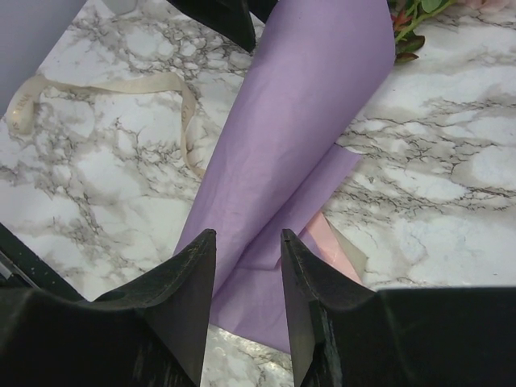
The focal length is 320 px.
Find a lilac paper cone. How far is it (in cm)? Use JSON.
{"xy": [325, 56], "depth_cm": 28.0}
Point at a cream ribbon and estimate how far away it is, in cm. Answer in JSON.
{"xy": [20, 109], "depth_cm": 51.7}
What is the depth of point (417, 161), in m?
0.318
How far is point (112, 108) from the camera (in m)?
0.476
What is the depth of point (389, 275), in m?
0.293
